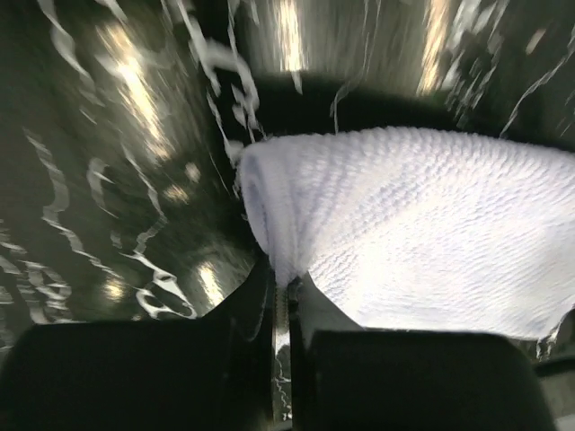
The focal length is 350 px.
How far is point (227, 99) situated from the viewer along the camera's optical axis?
13.7 centimetres

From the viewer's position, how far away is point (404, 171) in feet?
0.48

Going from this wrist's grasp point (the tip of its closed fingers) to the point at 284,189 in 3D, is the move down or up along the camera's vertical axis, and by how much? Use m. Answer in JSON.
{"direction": "up", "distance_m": 0.031}

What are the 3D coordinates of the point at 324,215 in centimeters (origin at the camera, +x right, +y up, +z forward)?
(1.5, 0.1, 14.3)

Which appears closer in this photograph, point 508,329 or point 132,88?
point 132,88

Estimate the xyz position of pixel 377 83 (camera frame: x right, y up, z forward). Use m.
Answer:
(0.037, 0.056, 0.144)

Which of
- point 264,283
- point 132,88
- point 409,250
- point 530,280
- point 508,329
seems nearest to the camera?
point 264,283

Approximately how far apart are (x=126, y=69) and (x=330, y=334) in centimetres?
12.7

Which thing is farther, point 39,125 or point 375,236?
point 375,236

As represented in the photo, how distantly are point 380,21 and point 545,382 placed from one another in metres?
0.41

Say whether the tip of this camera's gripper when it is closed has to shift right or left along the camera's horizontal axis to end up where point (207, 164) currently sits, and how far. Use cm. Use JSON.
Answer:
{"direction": "left", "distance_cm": 3.3}

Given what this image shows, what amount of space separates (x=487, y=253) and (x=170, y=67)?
181 mm

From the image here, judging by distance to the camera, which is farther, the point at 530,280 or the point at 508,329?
the point at 508,329

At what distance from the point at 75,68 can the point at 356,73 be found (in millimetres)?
104

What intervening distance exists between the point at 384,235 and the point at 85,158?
0.13 meters

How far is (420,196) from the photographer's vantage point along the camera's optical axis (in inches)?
6.09

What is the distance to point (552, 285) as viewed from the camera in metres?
0.21

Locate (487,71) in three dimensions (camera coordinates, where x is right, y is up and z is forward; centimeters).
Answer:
(8.5, 6.4, 14.9)

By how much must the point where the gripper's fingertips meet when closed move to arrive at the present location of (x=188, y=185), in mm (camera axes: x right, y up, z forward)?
(-43, 34, 6)

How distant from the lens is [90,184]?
147mm

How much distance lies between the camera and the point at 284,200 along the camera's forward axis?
0.442 feet

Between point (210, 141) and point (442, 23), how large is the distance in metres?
0.10

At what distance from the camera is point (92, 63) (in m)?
0.12

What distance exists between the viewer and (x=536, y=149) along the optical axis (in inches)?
6.31

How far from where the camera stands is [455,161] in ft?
0.49

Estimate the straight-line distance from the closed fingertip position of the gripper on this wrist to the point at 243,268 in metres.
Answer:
0.05

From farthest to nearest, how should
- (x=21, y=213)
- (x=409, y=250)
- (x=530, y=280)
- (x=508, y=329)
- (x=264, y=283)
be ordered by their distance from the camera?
(x=508, y=329) > (x=530, y=280) > (x=409, y=250) > (x=21, y=213) > (x=264, y=283)
